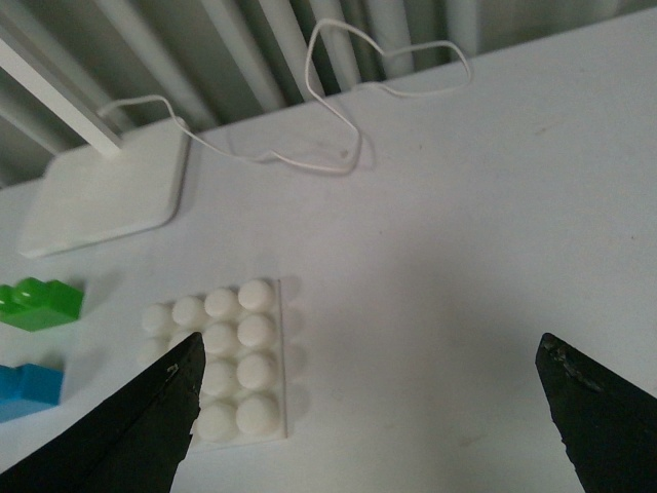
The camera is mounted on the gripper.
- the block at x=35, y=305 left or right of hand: left
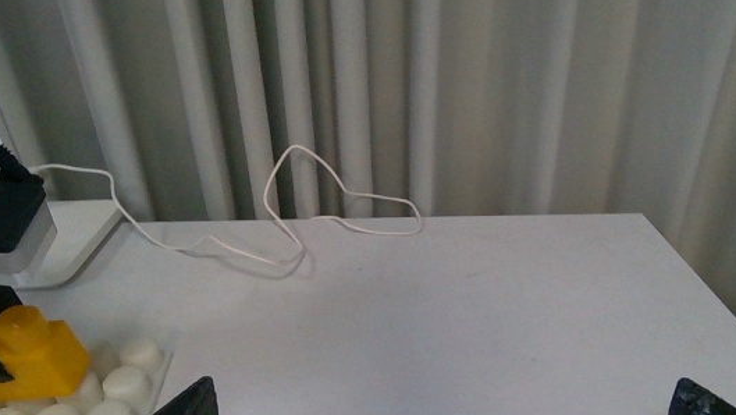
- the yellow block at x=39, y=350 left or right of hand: left
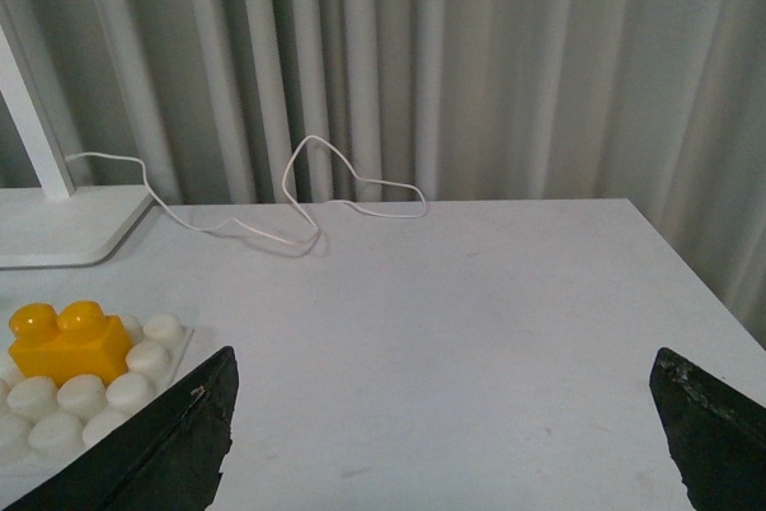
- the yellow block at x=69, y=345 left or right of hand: left
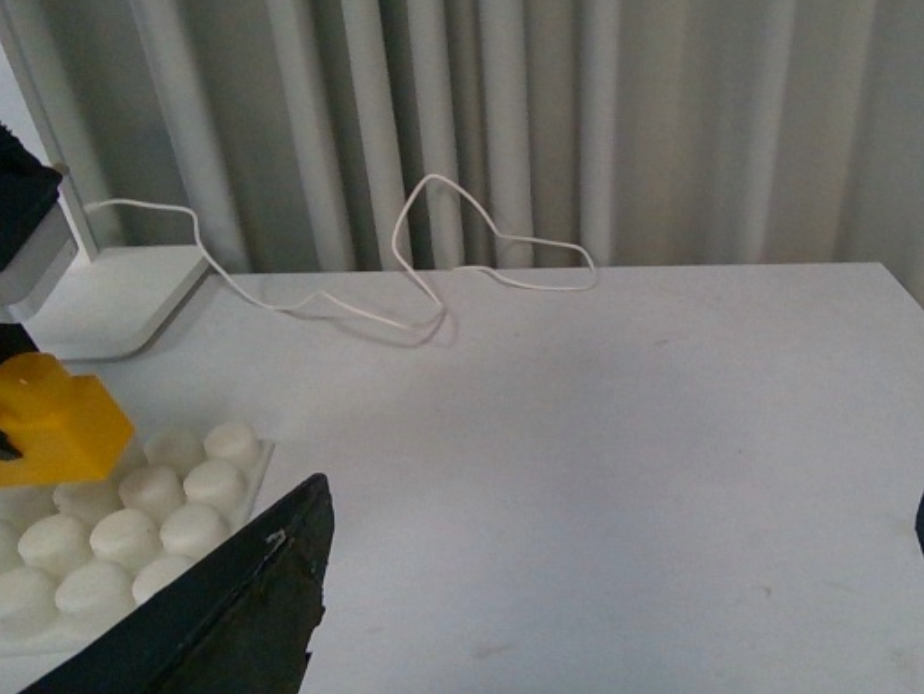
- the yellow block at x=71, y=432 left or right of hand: left
